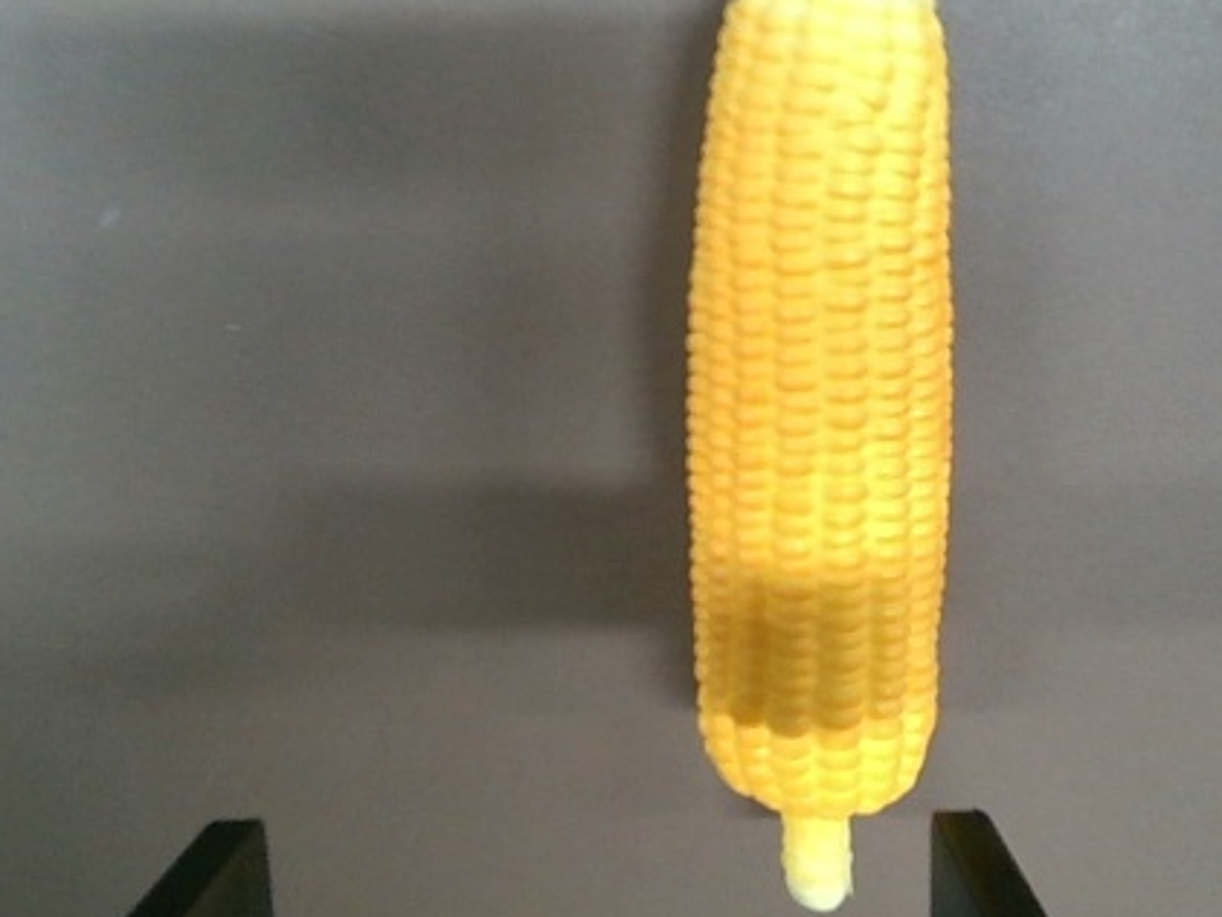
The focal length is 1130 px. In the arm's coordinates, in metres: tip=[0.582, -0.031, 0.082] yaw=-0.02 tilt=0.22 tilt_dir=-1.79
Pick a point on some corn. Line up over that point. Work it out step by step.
Corn: pixel (822, 300)
Spot straight below the gripper: (643, 554)
Error right in the image ~ 0.034 m
Error up in the image ~ 0.067 m
Image right, in the arm's axes = (cos(yaw), sin(yaw)) = (cos(-0.02), sin(-0.02)) = (1.000, -0.020)
Image up, in the arm's axes = (-sin(yaw), cos(yaw)) = (0.020, 1.000)
Move = error right * image right + error up * image up = 0.034 * (1.000, -0.020) + 0.067 * (0.020, 1.000) = (0.035, 0.066) m
New position = tip + move = (0.582, -0.031) + (0.035, 0.066) = (0.617, 0.035) m
Distance to move = sqrt(0.035**2 + 0.066**2) = 0.075 m
Lined up before moving (within 0.02 m)? 0.075 >= 0.02, so no
